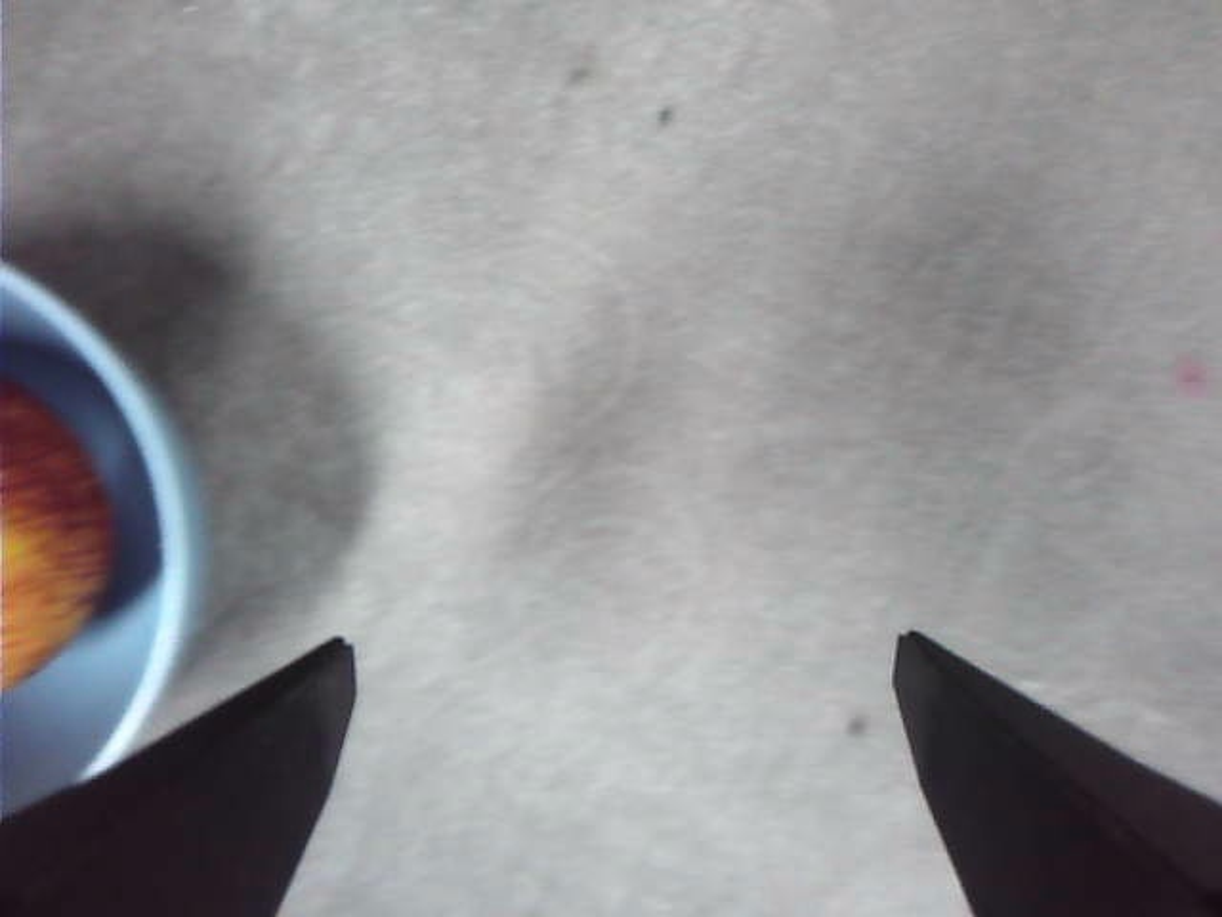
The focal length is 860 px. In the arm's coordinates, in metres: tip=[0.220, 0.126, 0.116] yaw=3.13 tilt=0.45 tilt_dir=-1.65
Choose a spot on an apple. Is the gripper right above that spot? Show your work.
Apple: pixel (58, 530)
Going straight down, the gripper lands at: (614, 601)
Offset right in the image ~ -0.107 m
Offset up in the image ~ 0.018 m
Image right, in the arm's axes = (cos(yaw), sin(yaw)) = (cos(3.13), sin(3.13)) = (-1.000, 0.012)
Image up, in the arm's axes = (-sin(yaw), cos(yaw)) = (-0.012, -1.000)
Move = offset right * image right + offset up * image up = -0.107 * (-1.000, 0.012) + 0.018 * (-0.012, -1.000) = (0.107, -0.019) m
New position = tip + move = (0.220, 0.126) + (0.107, -0.019) = (0.327, 0.107) m
Distance to move = sqrt(0.107**2 + (-0.019)**2) = 0.109 m
Lined up (within 0.02 m)? 0.109 >= 0.02, so no
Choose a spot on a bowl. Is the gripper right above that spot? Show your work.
Bowl: pixel (73, 717)
Going straight down, the gripper lands at: (614, 601)
Offset right in the image ~ -0.109 m
Offset up in the image ~ -0.020 m
Image right, in the arm's axes = (cos(yaw), sin(yaw)) = (cos(3.13), sin(3.13)) = (-1.000, 0.012)
Image up, in the arm's axes = (-sin(yaw), cos(yaw)) = (-0.012, -1.000)
Move = offset right * image right + offset up * image up = -0.109 * (-1.000, 0.012) + (-0.020) * (-0.012, -1.000) = (0.109, 0.019) m
New position = tip + move = (0.220, 0.126) + (0.109, 0.019) = (0.329, 0.145) m
Distance to move = sqrt(0.109**2 + 0.019**2) = 0.111 m
Lined up (within 0.02 m)? 0.111 >= 0.02, so no
